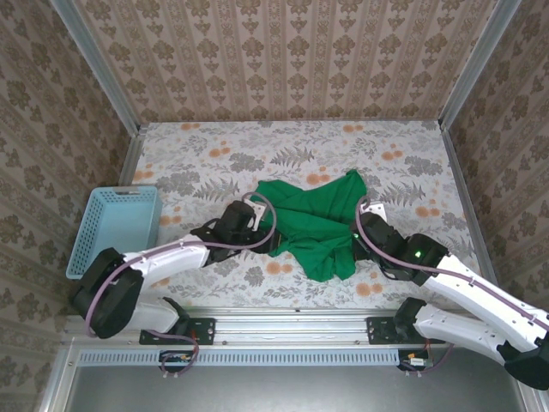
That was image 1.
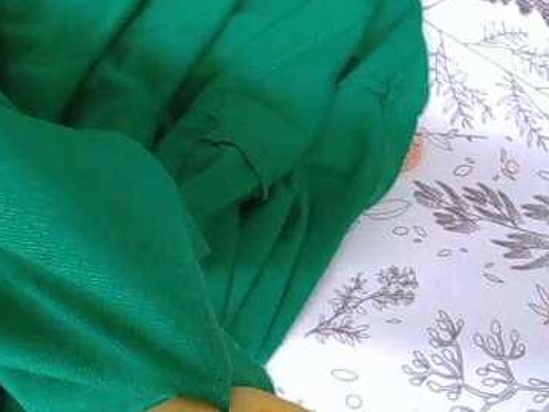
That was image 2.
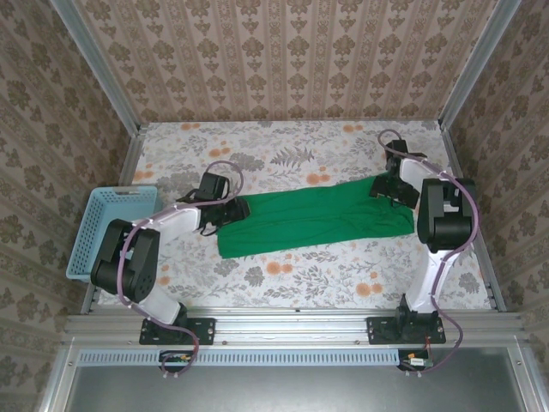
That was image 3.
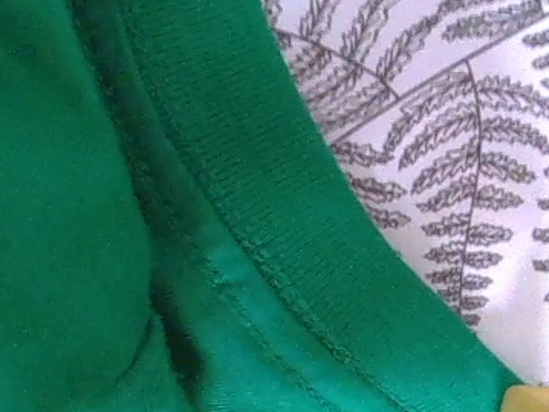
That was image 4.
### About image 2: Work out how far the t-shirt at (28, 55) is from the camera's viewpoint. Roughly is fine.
Close to 25 cm.

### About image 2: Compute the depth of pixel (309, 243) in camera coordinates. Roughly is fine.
26 cm.

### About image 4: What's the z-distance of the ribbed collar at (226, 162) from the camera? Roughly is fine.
About 8 cm.

